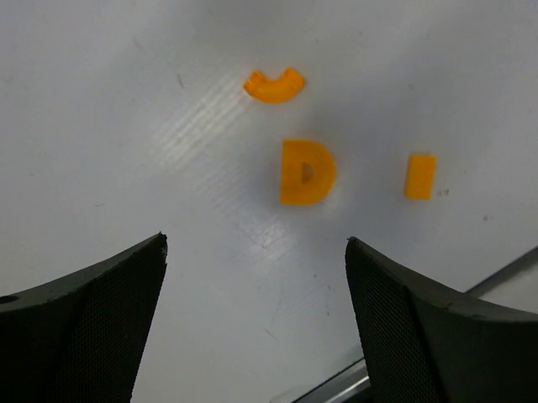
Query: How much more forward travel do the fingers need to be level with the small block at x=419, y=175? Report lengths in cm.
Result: 8.7 centimetres in the pointing direction.
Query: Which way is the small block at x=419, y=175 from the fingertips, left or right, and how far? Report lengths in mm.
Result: 114 millimetres to the right, roughly.
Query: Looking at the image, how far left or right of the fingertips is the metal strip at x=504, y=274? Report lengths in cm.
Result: Maybe 19.6 centimetres to the right.
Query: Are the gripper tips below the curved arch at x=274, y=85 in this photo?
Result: Yes.
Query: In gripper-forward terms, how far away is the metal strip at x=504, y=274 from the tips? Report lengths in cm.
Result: That'd be 4.4 centimetres.
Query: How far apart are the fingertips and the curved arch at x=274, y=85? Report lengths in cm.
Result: That's about 12.6 centimetres.
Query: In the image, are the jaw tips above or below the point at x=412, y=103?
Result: In the image, the jaw tips are below the point at x=412, y=103.
